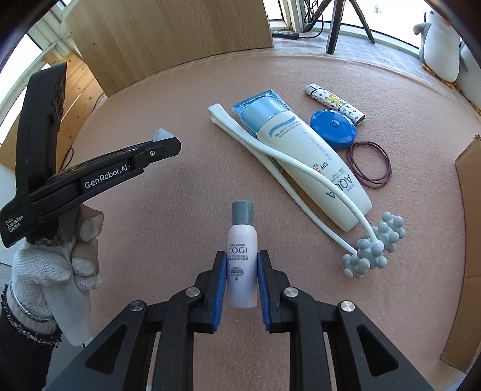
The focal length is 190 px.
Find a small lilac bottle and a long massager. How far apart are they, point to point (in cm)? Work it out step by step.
Small lilac bottle: at (242, 258), depth ≈ 11.1 cm
Long massager: at (320, 178), depth ≈ 12.0 cm
Gap in the image plane ≈ 7.5 cm
Depth gap = 12.0 - 11.1 = 0.9 cm
Straight-line distance = sqrt(gap in the image plane^2 + depth gap^2) = sqrt(7.5^2 + 0.9^2) = 7.6 cm
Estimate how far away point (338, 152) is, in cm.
16.0
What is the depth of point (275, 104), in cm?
15.4
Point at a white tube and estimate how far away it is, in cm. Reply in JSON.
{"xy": [320, 149], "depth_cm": 13.6}
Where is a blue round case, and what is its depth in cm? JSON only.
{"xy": [334, 128], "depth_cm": 15.3}
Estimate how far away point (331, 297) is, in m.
0.125
